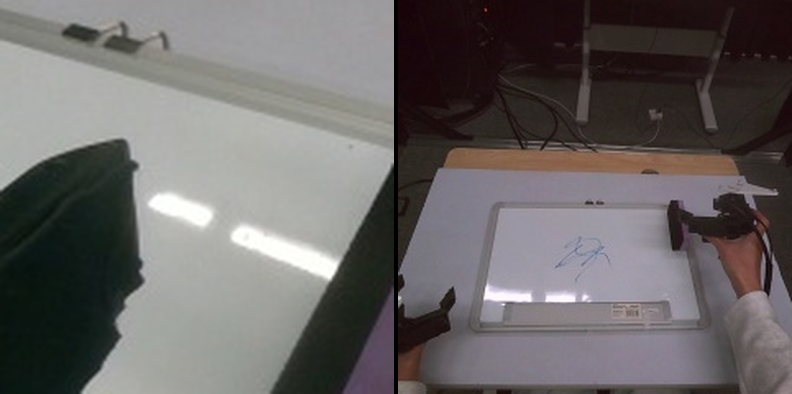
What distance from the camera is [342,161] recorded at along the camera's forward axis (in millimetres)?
232

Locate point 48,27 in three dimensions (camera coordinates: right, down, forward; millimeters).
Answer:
(-68, -81, 325)

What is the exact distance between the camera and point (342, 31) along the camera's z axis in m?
0.283

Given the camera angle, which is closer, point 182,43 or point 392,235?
point 392,235

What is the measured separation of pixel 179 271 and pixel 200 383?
0.131ft

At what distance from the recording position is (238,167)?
246mm

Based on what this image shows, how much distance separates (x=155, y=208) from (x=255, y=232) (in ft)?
0.134

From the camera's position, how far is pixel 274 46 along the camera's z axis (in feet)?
0.951

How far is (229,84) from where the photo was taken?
26.9 cm

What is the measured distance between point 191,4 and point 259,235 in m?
0.148

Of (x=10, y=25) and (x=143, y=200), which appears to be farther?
(x=10, y=25)

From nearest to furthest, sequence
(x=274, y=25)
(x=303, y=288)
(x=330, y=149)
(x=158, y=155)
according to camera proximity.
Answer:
(x=303, y=288) → (x=330, y=149) → (x=158, y=155) → (x=274, y=25)

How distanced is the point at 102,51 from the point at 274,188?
0.379 ft

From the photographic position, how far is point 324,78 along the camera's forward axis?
0.885 ft

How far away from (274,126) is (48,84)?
0.110 meters

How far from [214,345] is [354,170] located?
0.076 m

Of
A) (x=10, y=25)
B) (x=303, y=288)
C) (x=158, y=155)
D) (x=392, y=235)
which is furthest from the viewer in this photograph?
(x=10, y=25)

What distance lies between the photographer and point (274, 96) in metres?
0.259

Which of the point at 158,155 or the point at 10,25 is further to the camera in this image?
the point at 10,25

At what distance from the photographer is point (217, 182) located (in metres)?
0.246

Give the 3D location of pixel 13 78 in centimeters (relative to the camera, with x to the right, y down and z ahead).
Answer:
(-8.0, -5.4, 31.5)

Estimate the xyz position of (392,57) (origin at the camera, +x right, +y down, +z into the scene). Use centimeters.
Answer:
(8.3, -6.0, 26.5)

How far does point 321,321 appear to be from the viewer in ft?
0.496
